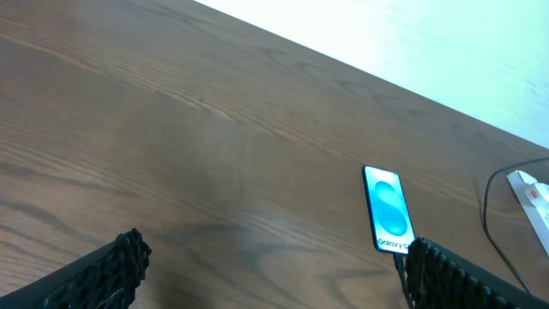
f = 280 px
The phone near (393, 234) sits 402 millimeters from the gripper's fingertips.
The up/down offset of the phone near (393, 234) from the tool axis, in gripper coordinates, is 235 millimeters down.
